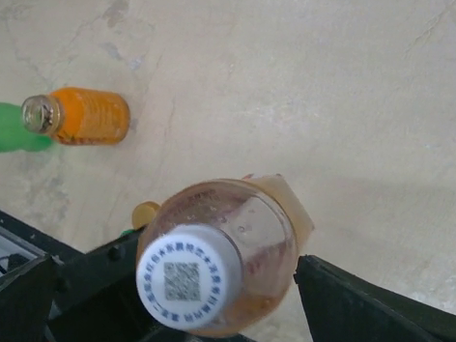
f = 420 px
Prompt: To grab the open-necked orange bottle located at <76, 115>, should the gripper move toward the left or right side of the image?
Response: Left.

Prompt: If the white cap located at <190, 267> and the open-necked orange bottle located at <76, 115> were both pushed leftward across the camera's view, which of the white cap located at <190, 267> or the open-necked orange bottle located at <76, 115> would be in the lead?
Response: The open-necked orange bottle.

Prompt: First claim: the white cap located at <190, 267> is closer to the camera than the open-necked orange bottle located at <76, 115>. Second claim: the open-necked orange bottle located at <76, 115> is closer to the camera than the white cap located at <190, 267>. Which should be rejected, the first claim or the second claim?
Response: The second claim.

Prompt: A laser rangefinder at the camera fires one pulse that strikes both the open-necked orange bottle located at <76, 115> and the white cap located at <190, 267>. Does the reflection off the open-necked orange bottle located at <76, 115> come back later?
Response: Yes.

